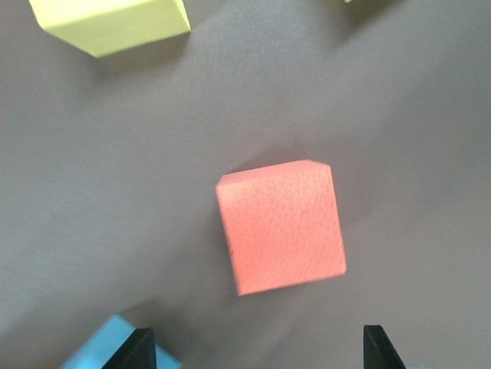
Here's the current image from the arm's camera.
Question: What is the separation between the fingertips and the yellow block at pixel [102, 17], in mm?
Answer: About 168 mm straight-line.

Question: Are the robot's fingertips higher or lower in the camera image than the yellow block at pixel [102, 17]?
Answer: In the camera image, the robot's fingertips appear lower than the yellow block at pixel [102, 17].

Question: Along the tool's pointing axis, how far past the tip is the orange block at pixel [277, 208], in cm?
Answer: About 3 cm.

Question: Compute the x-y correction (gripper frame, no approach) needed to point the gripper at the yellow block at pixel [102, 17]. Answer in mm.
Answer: It's 76 mm left and 148 mm up.

